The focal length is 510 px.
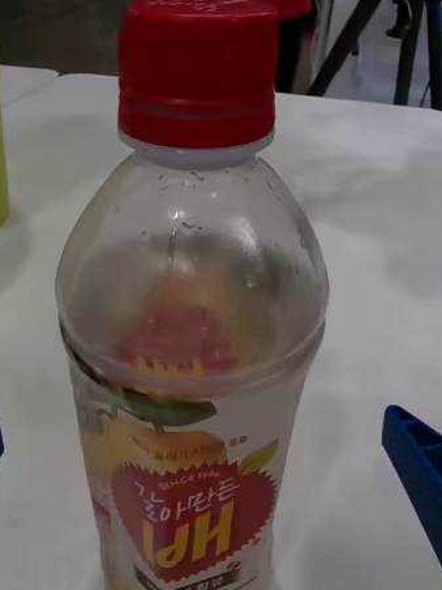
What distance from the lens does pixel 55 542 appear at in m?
0.220

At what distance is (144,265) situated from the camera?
10.2 centimetres

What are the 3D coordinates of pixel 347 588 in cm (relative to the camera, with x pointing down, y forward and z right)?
(12.0, 21.4, 5.2)

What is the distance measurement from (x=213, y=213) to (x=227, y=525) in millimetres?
93

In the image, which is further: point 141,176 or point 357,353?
point 357,353

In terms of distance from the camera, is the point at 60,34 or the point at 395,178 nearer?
the point at 395,178

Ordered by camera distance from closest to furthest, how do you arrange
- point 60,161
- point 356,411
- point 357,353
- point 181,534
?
point 181,534 < point 356,411 < point 357,353 < point 60,161

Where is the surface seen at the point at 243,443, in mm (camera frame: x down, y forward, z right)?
(35, 124, 5)

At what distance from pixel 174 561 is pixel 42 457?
12.7 cm

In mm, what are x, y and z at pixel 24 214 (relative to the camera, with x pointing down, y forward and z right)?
(-71, 443, -174)

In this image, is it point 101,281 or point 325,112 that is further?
point 325,112

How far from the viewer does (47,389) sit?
11.31 inches

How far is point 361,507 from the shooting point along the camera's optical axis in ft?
0.798

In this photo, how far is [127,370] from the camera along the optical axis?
107 mm

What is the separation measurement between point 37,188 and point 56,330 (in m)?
0.213

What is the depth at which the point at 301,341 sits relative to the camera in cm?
11.4

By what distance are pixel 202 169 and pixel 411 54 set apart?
1403 millimetres

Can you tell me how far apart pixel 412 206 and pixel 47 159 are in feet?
1.238

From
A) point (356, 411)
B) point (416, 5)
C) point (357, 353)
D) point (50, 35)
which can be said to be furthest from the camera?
point (50, 35)

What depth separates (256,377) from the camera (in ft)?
0.363

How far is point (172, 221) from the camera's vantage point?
101mm

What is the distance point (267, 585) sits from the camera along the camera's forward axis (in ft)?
0.696

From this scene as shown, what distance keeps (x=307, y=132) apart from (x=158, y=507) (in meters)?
0.584
